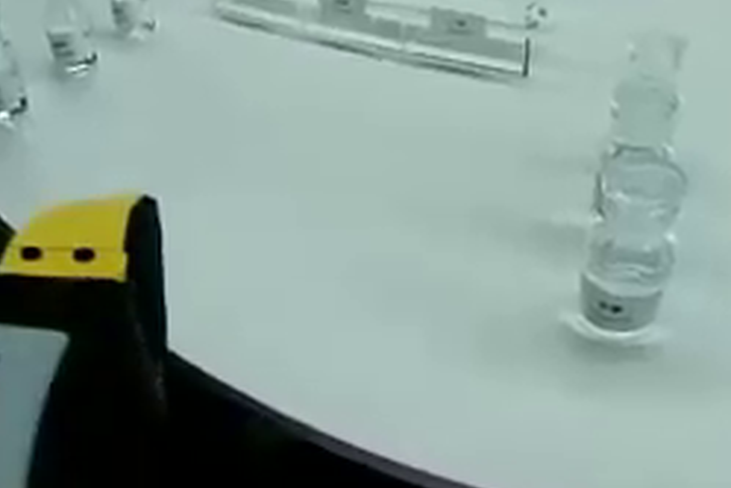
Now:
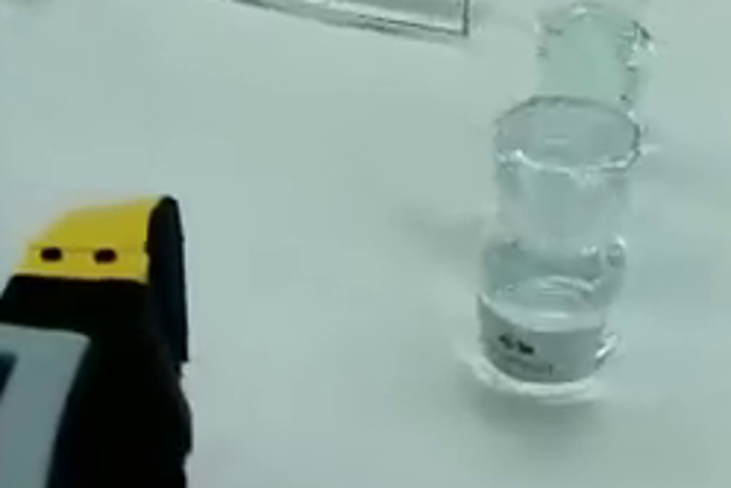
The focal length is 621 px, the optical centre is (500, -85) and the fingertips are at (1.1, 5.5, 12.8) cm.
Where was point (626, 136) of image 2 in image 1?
[681, 185]
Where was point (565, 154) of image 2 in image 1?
[644, 192]
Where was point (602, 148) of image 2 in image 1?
[667, 192]
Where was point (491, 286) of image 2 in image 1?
[594, 269]
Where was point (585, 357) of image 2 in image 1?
[649, 314]
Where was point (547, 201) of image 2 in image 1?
[631, 218]
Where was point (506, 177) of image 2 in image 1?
[608, 206]
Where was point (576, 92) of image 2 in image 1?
[639, 141]
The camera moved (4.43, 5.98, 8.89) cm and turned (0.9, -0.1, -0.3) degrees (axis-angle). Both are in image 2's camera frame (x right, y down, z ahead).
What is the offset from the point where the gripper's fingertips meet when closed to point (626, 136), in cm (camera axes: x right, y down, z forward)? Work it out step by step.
Match in image 1: (681, 185)
Lens distortion: too large to triangulate
Estimated depth ≈ 15.1 cm
Right of the camera ≈ 3.3 cm
Down from the camera ≈ 5.7 cm
From the fingertips = (right, down, depth) - fingertips = (3.3, 5.7, 15.1) - (1.1, 5.5, 12.8) = (2.2, 0.2, 2.3) cm
If I closed now, would that point be between the fingertips? no
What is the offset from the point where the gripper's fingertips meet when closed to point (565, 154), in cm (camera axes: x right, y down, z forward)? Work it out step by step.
Match in image 1: (644, 192)
Lens distortion: too large to triangulate
Estimated depth ≈ 14.8 cm
Right of the camera ≈ 1.6 cm
Down from the camera ≈ 6.0 cm
From the fingertips = (right, down, depth) - fingertips = (1.6, 6.0, 14.8) - (1.1, 5.5, 12.8) = (0.5, 0.5, 2.0) cm
If I closed now, would that point be between the fingertips? no
